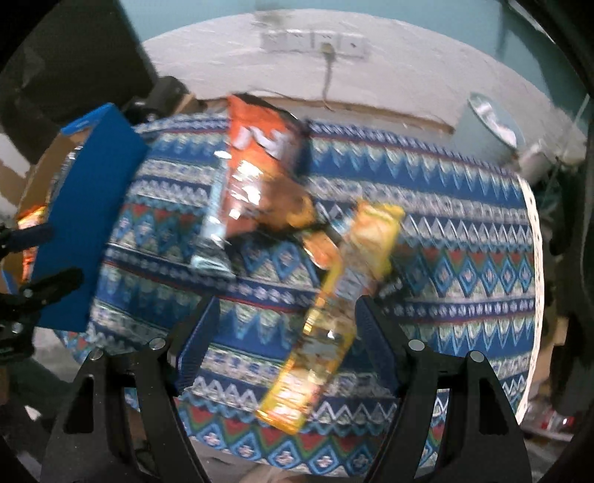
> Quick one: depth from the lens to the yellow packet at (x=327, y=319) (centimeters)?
16.9
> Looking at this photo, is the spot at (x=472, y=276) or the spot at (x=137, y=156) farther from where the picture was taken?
spot at (x=137, y=156)
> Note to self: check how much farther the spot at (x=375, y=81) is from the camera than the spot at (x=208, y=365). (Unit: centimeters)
42.1
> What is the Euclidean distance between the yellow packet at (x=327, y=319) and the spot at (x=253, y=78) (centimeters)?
88.6
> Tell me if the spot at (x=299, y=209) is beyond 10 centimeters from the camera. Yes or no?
Yes
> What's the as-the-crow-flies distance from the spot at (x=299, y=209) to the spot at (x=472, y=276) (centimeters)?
22.3
